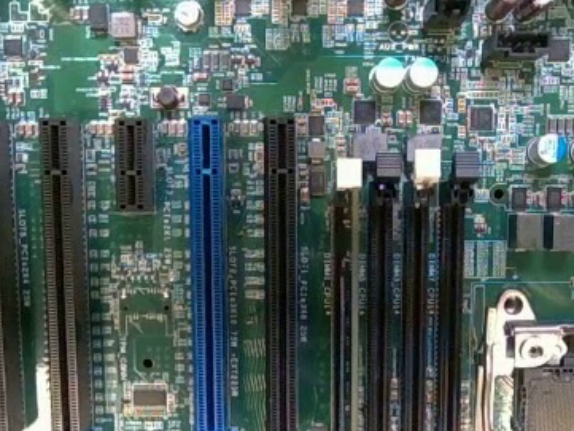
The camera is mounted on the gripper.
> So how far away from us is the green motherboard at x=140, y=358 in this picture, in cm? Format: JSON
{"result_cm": 18.0}
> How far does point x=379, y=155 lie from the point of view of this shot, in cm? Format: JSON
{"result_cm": 16.5}
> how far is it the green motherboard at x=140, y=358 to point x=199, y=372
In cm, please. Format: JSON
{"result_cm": 2.0}
